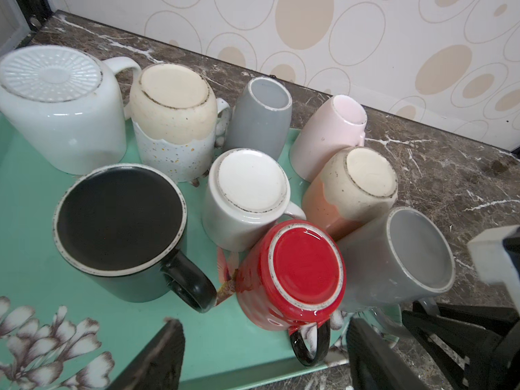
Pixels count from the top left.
Measured horizontally, which side edge of the photo is a longer distance from the grey mug at (x=397, y=260): left or right? Answer: Left.
Which direction, right or left, should a viewer glance to move from the red mug at (x=295, y=268) over to the grey mug at (x=397, y=260) in this picture? Answer: Right.
